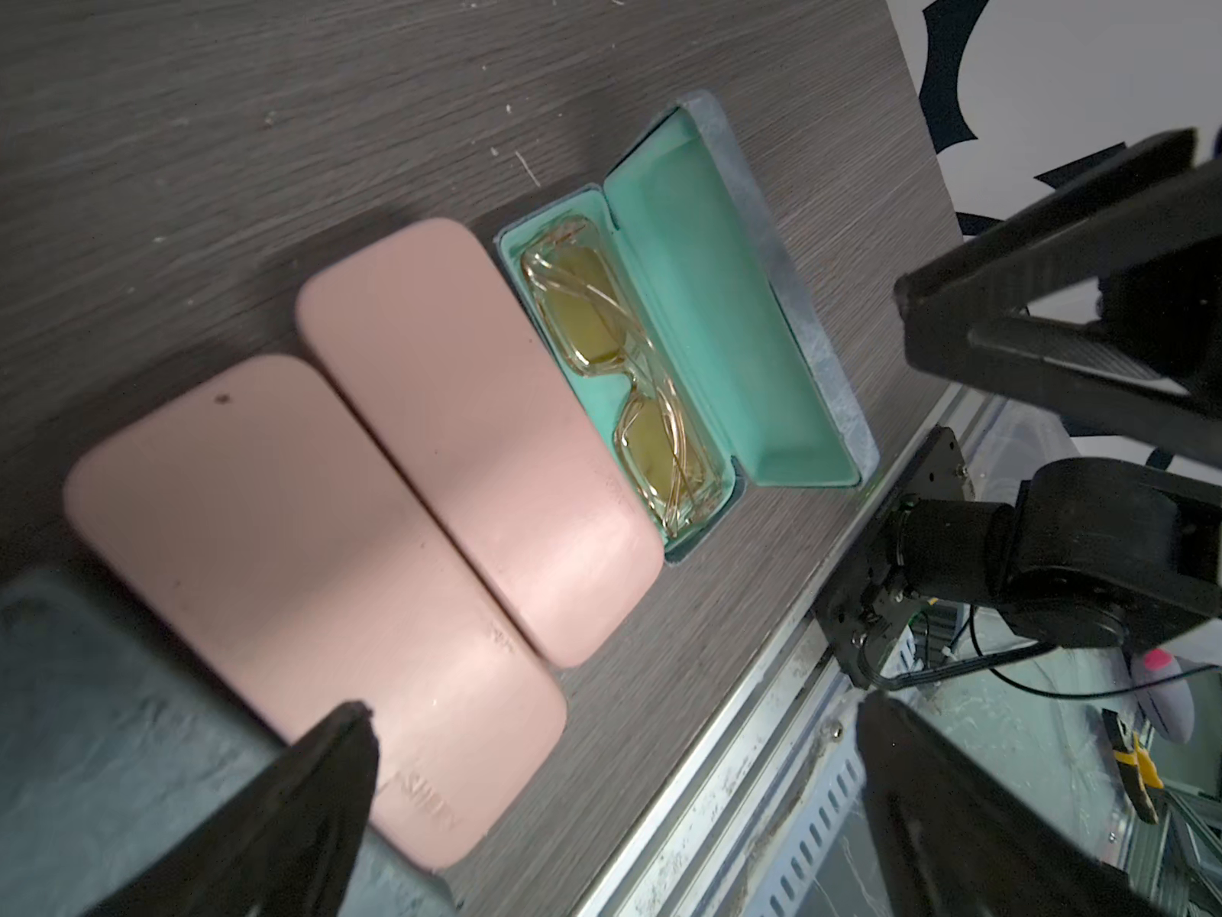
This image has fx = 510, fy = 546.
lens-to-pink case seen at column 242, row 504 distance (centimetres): 14.5
